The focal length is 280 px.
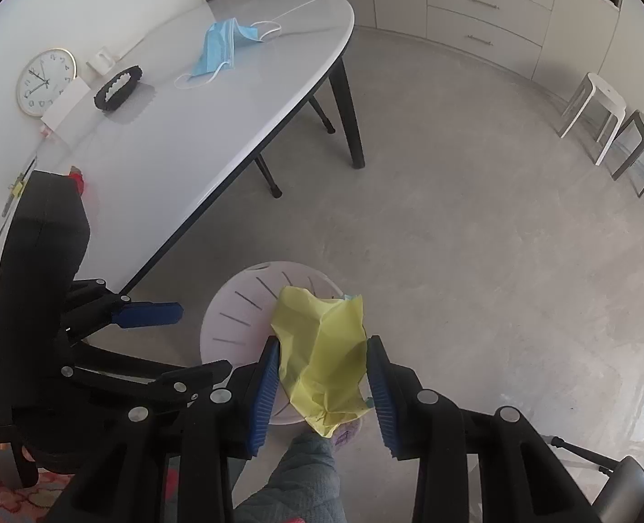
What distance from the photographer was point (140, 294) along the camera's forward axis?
1088 mm

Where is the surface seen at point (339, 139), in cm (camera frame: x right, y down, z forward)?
(8.0, -55.1, 118.4)

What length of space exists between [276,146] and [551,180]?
1326 millimetres

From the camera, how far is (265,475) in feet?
2.492

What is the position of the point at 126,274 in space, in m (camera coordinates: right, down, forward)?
(-0.184, 0.010, 0.217)

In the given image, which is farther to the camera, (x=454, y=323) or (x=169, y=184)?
(x=454, y=323)

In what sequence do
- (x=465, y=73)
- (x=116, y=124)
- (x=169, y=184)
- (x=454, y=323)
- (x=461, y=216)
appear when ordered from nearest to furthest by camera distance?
(x=169, y=184)
(x=116, y=124)
(x=454, y=323)
(x=461, y=216)
(x=465, y=73)

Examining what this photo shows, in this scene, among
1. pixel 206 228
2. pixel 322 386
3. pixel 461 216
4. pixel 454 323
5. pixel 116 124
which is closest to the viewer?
pixel 322 386

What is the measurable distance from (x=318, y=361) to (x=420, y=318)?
2.740 ft

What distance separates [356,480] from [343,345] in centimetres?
91.0

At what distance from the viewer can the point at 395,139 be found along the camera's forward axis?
3.735ft

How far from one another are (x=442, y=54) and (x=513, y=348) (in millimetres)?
1809

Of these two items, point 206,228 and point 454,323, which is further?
point 206,228

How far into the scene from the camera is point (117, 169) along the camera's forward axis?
0.284 metres

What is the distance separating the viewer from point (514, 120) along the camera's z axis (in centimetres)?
109.8

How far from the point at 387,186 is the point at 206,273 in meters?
0.795

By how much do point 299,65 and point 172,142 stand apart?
0.178m

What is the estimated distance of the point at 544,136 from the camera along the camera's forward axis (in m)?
1.036

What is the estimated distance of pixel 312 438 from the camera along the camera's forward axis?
0.708 meters

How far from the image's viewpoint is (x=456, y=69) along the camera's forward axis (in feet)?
4.245

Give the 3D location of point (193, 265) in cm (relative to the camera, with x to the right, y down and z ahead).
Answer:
(-53.2, 1.1, 108.2)

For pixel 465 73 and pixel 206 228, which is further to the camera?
pixel 465 73

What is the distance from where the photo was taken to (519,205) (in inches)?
36.91
